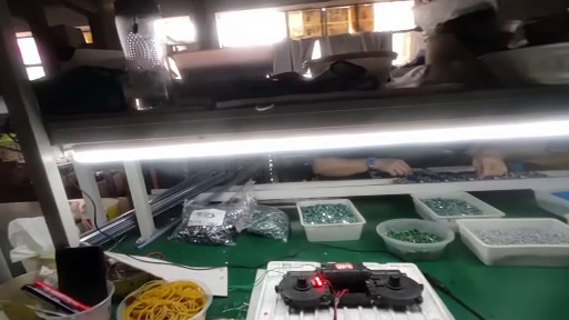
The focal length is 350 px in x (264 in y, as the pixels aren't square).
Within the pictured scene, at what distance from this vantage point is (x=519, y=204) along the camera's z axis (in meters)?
0.972

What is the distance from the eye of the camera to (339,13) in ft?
25.555

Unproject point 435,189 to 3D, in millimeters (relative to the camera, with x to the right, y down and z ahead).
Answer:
(427, 111, 1056)

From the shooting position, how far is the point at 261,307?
55.7 cm

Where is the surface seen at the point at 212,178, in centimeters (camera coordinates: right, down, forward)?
(-23.5, 8.0, 110.2)

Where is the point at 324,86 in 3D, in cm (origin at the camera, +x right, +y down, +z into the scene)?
(5.5, -13.9, 50.9)

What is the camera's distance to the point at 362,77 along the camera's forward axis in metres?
0.535

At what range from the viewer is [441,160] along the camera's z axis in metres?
1.490

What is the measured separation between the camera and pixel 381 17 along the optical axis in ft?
25.566

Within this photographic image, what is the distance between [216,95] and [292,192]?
0.727 metres

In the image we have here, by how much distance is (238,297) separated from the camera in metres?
0.608

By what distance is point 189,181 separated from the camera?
1.108 m

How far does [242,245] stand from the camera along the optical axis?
2.754ft
